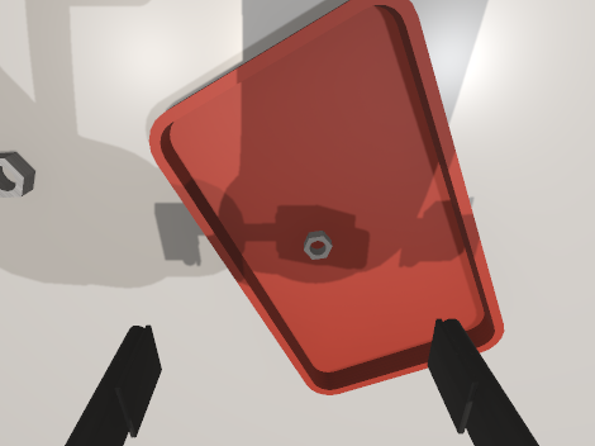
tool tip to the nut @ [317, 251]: 2.7 inches.
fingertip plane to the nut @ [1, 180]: 2.8 inches.
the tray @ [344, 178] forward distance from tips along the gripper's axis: 2.6 inches.
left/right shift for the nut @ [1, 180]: 5.7 inches left.
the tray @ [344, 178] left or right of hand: Right.
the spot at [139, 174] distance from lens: 7.7 inches.
